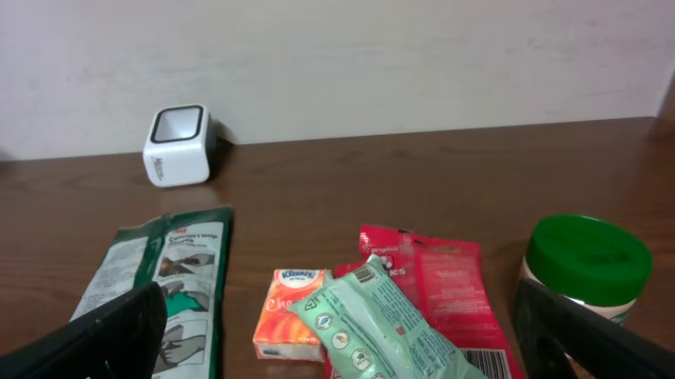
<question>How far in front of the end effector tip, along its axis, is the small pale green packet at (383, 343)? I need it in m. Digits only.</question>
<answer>0.079</answer>
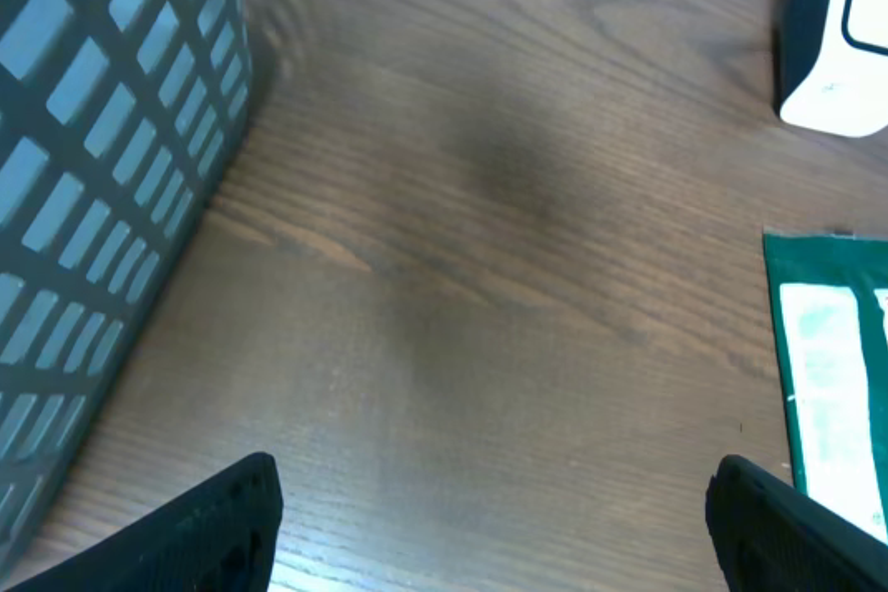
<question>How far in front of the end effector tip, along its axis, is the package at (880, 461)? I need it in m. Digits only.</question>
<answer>0.190</answer>
